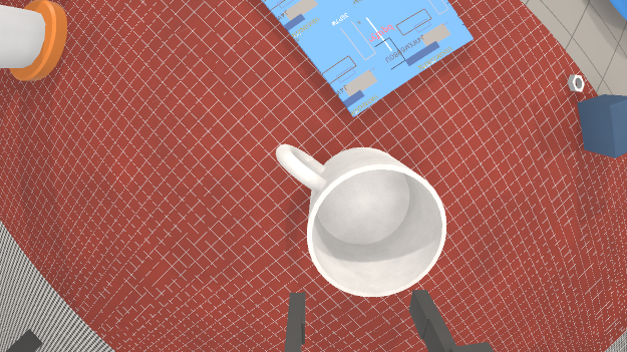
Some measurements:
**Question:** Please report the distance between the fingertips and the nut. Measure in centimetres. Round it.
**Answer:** 31 cm

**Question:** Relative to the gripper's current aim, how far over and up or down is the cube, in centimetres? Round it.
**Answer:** 25 cm right / 10 cm up

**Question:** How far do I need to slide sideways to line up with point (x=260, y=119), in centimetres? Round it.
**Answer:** 6 cm left

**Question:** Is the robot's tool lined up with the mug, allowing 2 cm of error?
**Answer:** No

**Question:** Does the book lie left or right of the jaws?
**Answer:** Right

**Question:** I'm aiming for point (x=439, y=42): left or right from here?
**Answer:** Right

